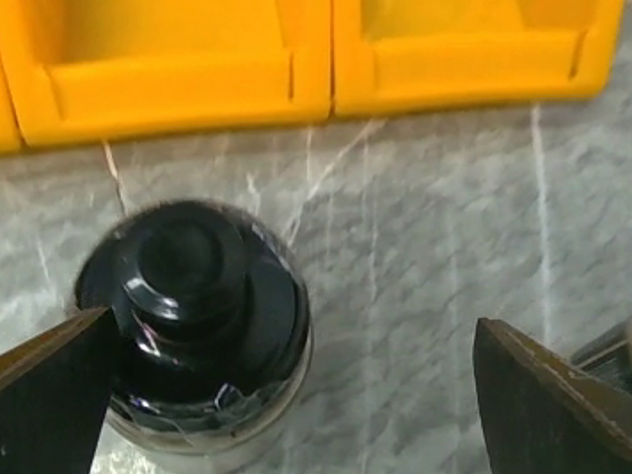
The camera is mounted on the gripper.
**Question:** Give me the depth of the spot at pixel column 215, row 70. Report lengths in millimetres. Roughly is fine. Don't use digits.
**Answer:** two hundred sixty-five millimetres

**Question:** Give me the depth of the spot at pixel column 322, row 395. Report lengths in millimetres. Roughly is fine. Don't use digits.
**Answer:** two hundred sixty-six millimetres

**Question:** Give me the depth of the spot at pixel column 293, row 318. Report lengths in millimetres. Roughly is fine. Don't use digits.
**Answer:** one hundred sixty-five millimetres

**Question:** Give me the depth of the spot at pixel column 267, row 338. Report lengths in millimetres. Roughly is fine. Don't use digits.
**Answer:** one hundred fifty-eight millimetres

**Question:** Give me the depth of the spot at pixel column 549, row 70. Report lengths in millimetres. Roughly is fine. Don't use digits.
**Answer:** two hundred ninety-two millimetres

